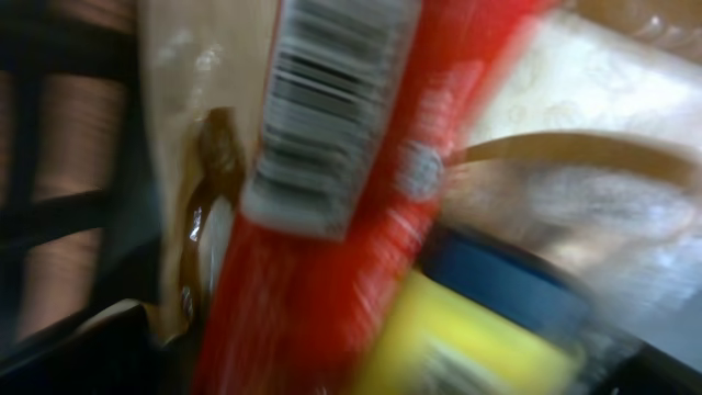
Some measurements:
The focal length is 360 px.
sensor-to-point (137, 318) distance: 0.082 metres
sensor-to-point (647, 352) distance: 0.065 metres
sensor-to-point (57, 371) distance: 0.059 metres
sensor-to-point (626, 372) distance: 0.066 metres
distance from point (137, 318) to point (57, 371): 0.024 metres
spatial distance point (647, 352) to point (626, 372): 0.005 metres
